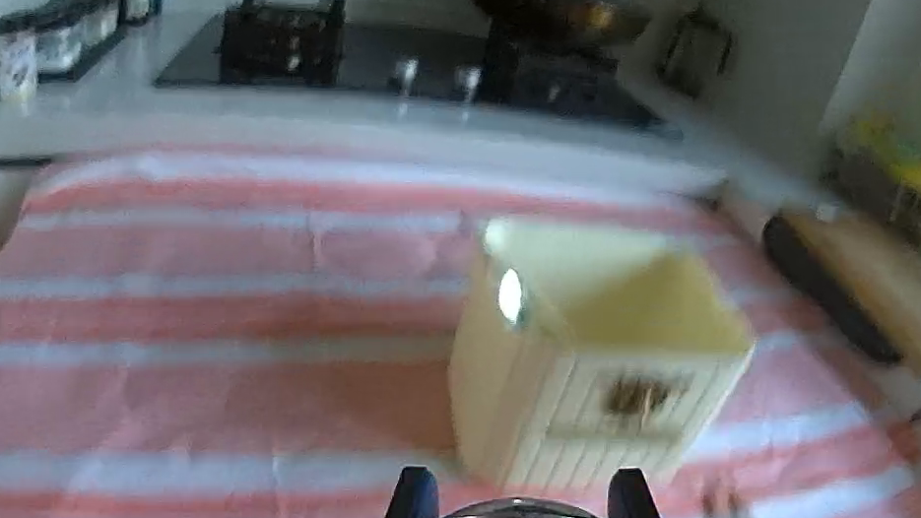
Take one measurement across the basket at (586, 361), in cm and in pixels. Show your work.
Actual span ≈ 18.1 cm
Opposite edges: (578, 487), (623, 230)
Apparent span = √((623 - 578)² + (487 - 230)²) = 261 px
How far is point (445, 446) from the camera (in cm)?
39.8
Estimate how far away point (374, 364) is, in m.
0.438
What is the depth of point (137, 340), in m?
0.387
